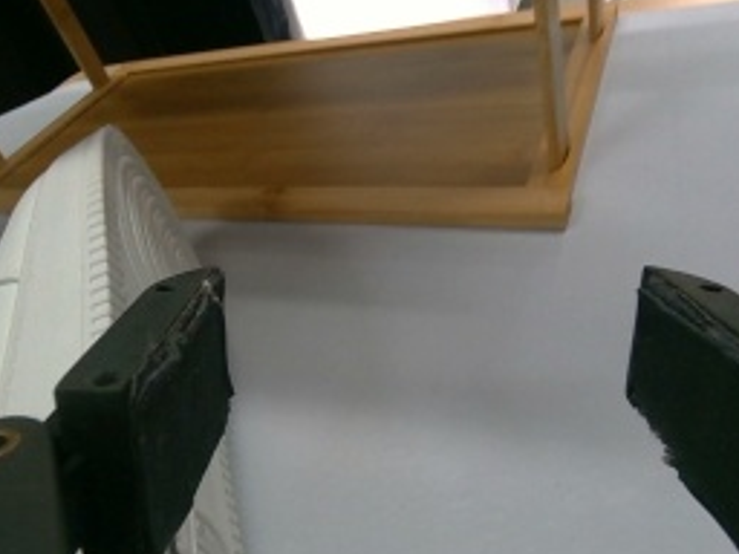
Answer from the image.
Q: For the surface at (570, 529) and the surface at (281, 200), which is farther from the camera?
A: The surface at (281, 200).
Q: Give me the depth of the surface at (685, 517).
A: 0.185 m.
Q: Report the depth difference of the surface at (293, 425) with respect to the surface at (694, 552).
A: 0.072 m.
